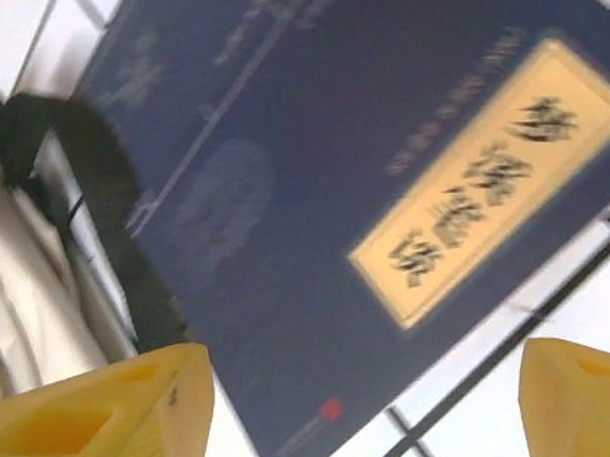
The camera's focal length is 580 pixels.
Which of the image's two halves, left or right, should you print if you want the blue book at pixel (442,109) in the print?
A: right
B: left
A
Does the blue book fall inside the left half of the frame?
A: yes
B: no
B
